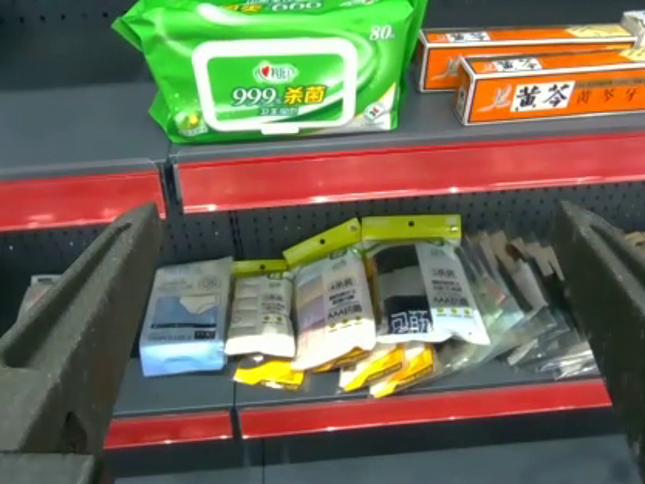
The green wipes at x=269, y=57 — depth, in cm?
34.7 centimeters
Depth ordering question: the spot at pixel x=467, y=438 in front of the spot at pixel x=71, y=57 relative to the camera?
No
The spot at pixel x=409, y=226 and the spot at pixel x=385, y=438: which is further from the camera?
The spot at pixel x=385, y=438
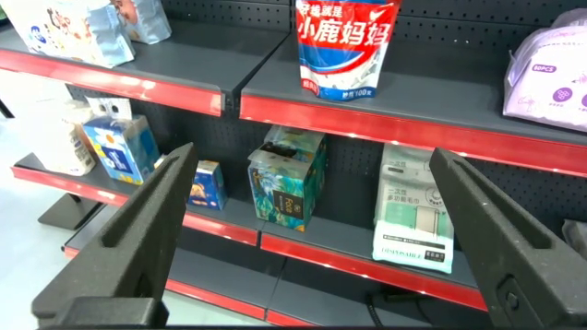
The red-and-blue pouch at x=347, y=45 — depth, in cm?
42.2 centimeters
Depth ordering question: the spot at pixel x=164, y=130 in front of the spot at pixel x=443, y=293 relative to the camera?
No
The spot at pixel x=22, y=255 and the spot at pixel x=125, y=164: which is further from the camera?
The spot at pixel x=22, y=255
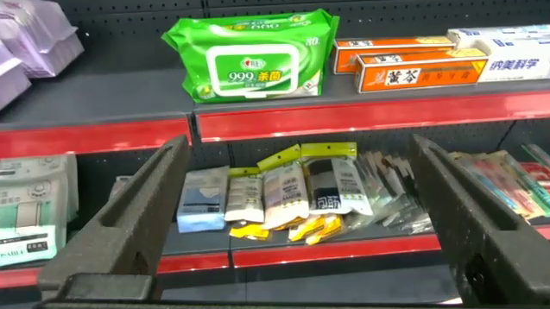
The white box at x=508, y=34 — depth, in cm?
43.9 centimeters
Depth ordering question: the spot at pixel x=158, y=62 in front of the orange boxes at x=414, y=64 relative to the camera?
No
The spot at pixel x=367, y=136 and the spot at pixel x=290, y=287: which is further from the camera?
The spot at pixel x=290, y=287
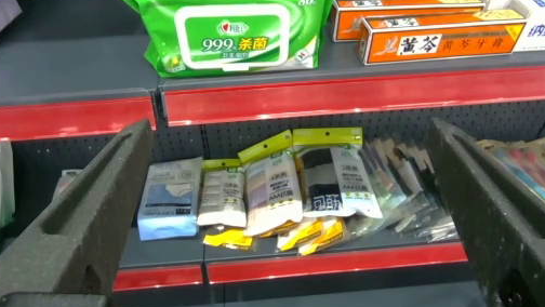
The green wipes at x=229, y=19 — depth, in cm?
34.6 centimeters
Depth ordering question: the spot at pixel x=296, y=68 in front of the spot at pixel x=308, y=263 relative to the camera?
Yes
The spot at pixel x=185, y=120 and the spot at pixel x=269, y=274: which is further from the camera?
The spot at pixel x=269, y=274
